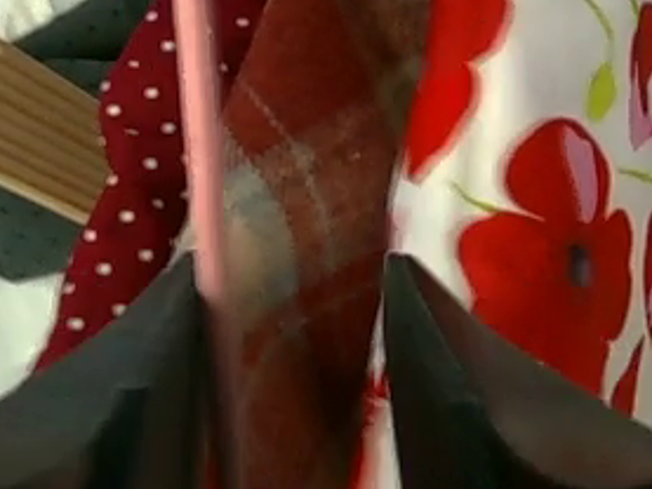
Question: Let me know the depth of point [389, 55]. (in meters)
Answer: Approximately 0.230 m

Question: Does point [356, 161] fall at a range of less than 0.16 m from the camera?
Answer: No

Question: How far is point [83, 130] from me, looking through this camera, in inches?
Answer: Approximately 14.7 in

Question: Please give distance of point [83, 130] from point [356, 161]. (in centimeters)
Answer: Approximately 19.0 cm

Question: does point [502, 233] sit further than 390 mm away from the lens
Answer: No

